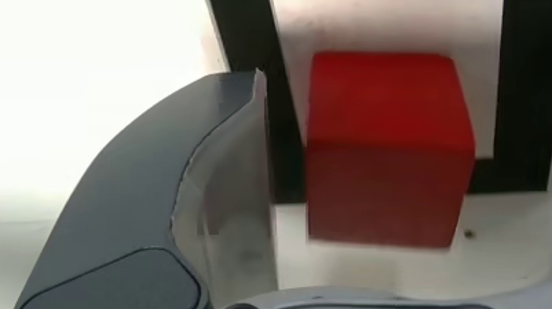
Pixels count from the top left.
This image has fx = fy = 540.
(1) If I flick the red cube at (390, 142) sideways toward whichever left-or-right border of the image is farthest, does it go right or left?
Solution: left
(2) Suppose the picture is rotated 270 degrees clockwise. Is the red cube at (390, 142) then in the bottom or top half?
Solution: top
